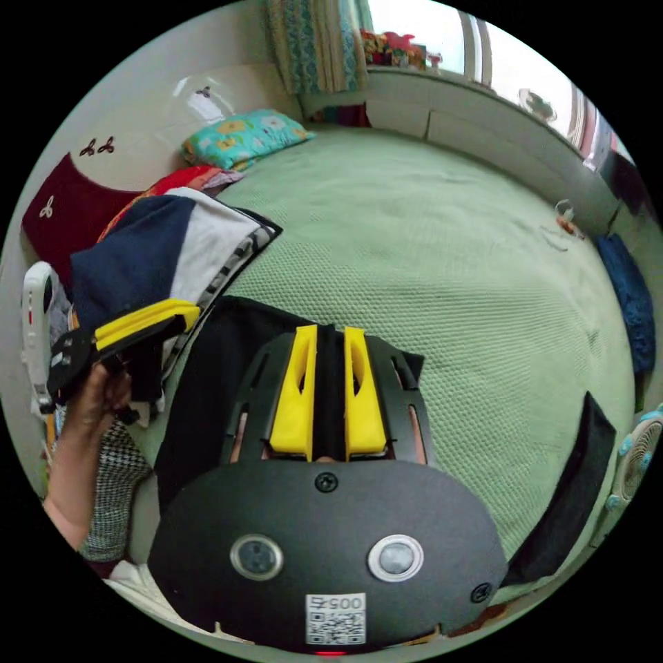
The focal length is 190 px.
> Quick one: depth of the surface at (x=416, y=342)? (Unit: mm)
224mm
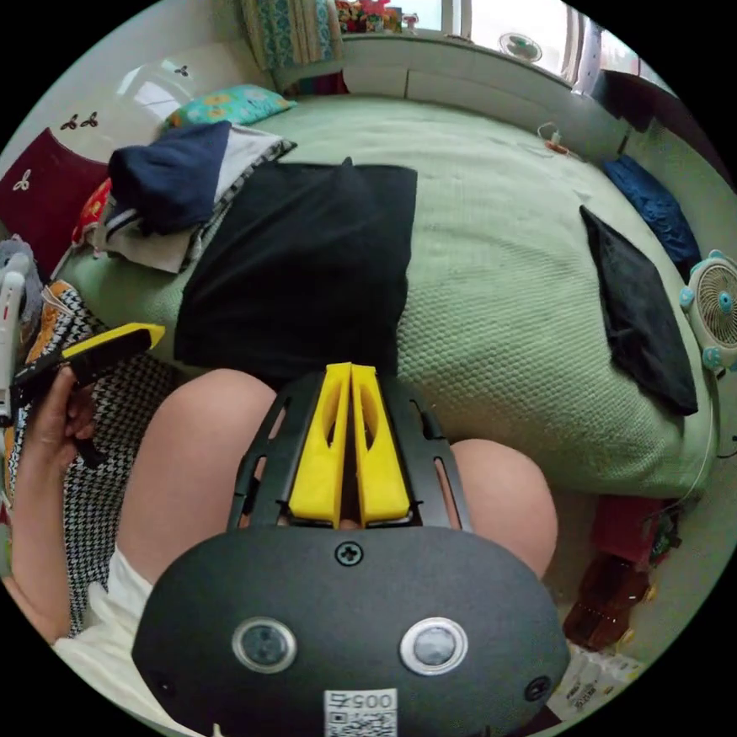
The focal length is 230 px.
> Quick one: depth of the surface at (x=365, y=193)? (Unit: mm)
284mm
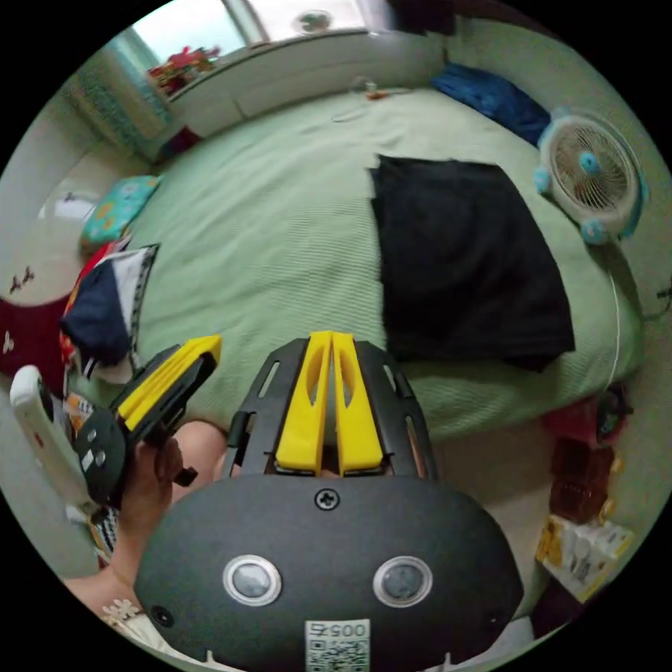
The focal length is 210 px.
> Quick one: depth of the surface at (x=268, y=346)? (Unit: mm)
305mm
